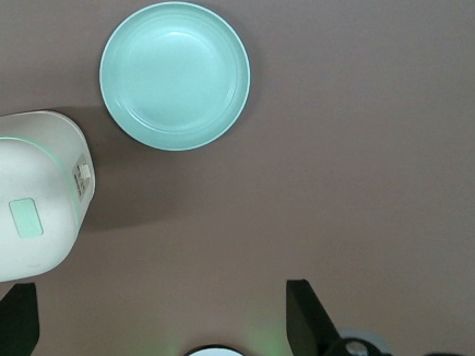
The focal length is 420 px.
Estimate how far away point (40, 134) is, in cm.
47.6
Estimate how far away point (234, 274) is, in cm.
68.0
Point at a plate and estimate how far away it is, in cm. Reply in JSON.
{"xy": [174, 62], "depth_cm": 57.0}
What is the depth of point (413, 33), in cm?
57.0
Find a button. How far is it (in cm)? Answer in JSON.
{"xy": [24, 210], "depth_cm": 43.5}
